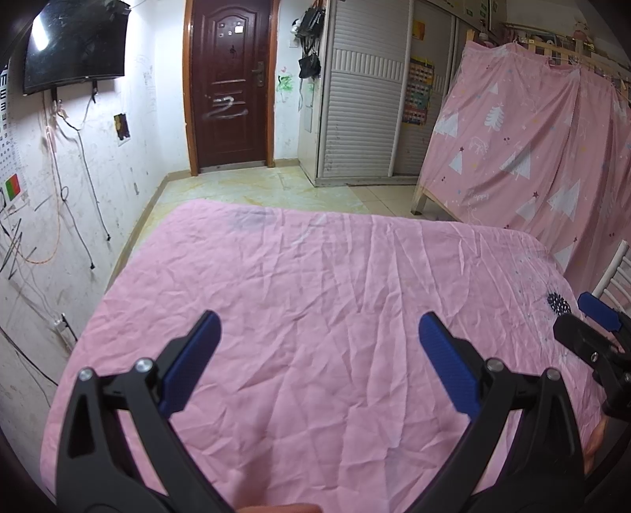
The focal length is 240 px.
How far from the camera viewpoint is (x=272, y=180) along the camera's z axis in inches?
86.69

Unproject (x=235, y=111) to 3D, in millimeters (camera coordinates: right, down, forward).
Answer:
(-831, -1357, 2024)

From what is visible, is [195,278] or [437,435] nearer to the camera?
[437,435]

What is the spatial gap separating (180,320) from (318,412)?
12.2cm

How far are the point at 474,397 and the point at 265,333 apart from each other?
0.141m

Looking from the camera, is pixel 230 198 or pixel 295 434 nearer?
pixel 295 434

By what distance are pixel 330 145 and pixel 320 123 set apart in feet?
0.712

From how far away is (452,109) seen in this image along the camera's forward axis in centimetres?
130.5

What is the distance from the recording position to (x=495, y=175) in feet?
3.671

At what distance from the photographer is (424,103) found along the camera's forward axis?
189.7 cm

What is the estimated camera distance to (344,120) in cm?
179.9

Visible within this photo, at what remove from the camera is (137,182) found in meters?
1.418

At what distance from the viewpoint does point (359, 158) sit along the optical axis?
81.34 inches

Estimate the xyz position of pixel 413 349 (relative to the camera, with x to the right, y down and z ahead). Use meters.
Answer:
(0.070, 0.074, 0.160)

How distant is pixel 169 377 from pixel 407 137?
98.14 inches

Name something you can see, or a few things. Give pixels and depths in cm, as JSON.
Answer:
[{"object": "wrinkled pink cloth", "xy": [316, 284], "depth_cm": 20.6}]

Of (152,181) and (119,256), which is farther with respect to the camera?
(152,181)

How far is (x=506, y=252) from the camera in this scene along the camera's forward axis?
0.269 metres
